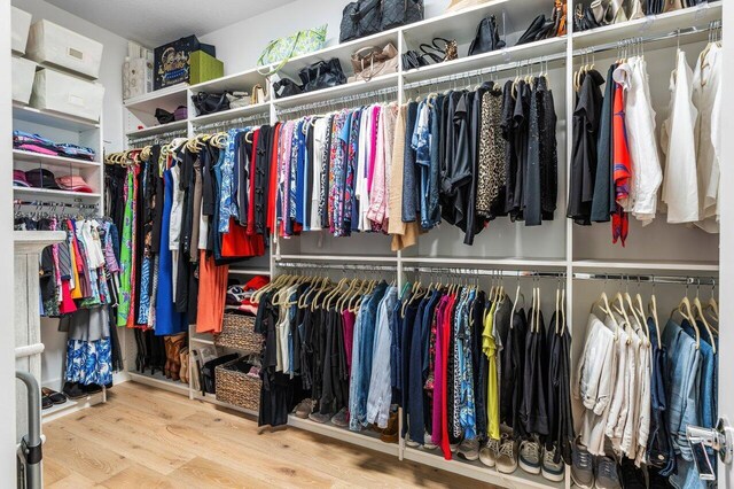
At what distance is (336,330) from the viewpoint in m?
2.19

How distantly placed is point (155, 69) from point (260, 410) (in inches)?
115

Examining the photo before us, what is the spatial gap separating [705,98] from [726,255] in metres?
1.29

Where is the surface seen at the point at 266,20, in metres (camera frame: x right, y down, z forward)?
(-0.81, -1.80, 3.08)

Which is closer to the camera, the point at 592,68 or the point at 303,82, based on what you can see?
the point at 592,68

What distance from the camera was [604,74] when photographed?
198 cm

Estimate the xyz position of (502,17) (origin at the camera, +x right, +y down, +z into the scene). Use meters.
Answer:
(0.73, -1.21, 2.05)

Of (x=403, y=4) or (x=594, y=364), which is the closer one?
(x=594, y=364)

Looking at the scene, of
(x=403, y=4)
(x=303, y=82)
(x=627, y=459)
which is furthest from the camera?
(x=303, y=82)

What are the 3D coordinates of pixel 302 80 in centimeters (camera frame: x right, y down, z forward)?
(-44, -111, 260)

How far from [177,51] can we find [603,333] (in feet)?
11.8

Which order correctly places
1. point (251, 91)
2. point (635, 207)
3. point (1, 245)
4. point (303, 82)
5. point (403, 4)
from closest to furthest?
point (1, 245), point (635, 207), point (403, 4), point (303, 82), point (251, 91)

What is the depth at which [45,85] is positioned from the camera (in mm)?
2551

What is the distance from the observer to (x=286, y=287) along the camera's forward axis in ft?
8.18

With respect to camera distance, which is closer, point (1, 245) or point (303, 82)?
point (1, 245)

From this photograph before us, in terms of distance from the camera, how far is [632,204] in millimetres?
1582

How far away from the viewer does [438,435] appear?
1.88m

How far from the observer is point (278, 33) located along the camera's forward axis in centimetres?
303

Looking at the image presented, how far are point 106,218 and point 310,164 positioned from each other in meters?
1.78

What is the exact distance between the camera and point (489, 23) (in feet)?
6.54

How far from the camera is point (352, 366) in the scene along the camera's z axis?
2100 mm

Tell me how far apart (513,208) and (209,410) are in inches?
97.5

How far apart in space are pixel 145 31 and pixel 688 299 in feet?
14.1
